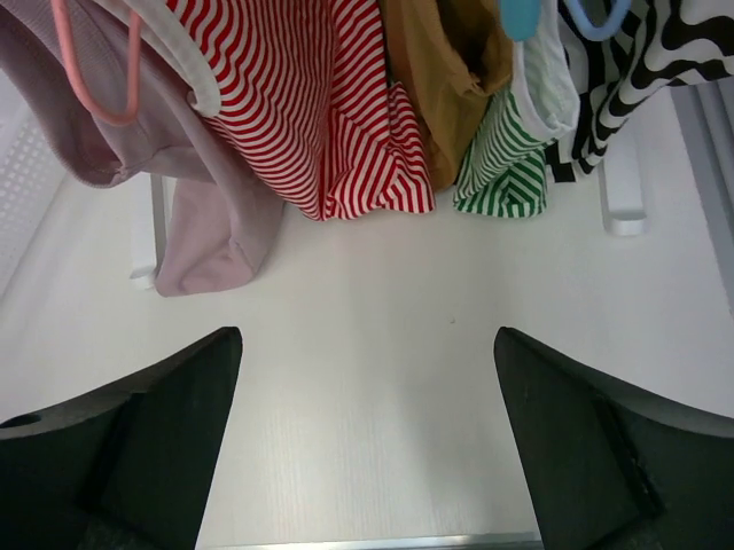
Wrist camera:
depth to the surface at x=427, y=212 (cm) = 42.4
farther item, the surface at x=265, y=532 vs the surface at x=606, y=439 = surface at x=265, y=532
the surface at x=646, y=518 distance from lens (cm) = 6.9
the surface at x=414, y=248 z-depth (cm) = 44.5
the surface at x=221, y=274 distance from viewpoint (cm) = 47.0
